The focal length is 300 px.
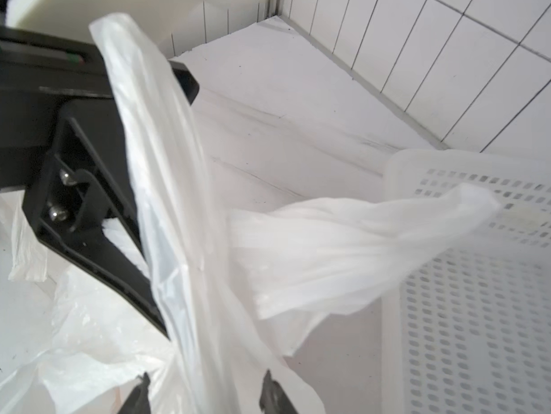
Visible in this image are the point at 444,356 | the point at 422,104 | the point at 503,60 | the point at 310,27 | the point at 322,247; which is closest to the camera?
the point at 322,247

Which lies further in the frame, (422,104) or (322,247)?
(422,104)

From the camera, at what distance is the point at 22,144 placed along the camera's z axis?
0.269 ft

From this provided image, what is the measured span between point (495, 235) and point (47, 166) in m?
0.488

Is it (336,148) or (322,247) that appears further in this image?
(336,148)

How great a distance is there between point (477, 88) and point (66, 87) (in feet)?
1.828

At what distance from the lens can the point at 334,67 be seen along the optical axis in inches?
25.82

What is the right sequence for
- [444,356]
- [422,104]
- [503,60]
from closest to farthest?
[444,356] → [503,60] → [422,104]

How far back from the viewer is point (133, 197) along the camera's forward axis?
87 millimetres

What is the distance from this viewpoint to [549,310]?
43.3 cm

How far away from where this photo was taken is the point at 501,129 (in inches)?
20.01

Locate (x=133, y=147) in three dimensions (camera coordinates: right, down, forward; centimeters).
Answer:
(-4.0, -1.6, 7.9)

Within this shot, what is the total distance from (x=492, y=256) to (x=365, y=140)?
0.226 metres

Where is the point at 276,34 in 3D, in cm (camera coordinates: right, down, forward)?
(-0.7, -35.2, 70.5)

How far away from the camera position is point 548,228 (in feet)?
1.397

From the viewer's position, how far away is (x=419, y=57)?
0.558 meters

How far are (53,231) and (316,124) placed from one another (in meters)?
0.501

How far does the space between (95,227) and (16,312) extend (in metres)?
0.341

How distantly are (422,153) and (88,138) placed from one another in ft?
1.211

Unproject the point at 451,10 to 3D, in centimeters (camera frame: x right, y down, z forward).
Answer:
(23.1, -25.0, 50.1)

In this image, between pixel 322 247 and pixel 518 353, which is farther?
pixel 518 353

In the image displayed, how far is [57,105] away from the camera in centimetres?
8.2

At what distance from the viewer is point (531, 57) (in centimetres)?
45.6
